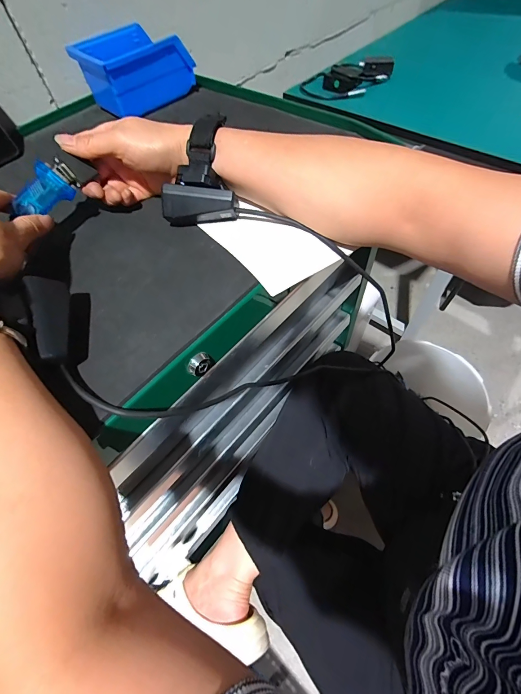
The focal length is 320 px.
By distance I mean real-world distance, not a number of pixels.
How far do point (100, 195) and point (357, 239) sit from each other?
0.842 feet

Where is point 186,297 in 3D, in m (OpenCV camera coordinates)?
(-0.063, -0.042, 0.270)

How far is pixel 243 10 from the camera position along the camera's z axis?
656 mm

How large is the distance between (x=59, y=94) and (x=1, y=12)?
0.092 meters

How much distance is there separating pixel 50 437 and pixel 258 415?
1.141 ft

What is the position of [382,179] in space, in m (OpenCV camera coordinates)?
(0.096, -0.132, 0.252)

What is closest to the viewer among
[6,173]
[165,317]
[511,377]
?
[165,317]

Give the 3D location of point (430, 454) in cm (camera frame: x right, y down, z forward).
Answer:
(24.4, 15.5, 45.7)

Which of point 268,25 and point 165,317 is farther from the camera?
point 268,25

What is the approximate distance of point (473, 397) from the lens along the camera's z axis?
0.898 metres

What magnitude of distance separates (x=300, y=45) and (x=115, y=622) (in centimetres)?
107.3

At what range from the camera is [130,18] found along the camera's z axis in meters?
0.520

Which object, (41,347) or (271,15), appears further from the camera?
(271,15)

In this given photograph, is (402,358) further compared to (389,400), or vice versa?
(402,358)

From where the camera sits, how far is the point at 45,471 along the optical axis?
161 mm

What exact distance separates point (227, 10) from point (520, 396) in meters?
1.371

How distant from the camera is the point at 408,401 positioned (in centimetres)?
47.6

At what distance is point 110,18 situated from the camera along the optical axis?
1.602ft

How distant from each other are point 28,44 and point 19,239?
1.308 feet

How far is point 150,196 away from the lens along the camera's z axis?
1.172 feet

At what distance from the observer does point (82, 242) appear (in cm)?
33.0

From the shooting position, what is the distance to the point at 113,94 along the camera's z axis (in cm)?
43.2

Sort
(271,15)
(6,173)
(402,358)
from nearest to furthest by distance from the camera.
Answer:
(6,173), (271,15), (402,358)
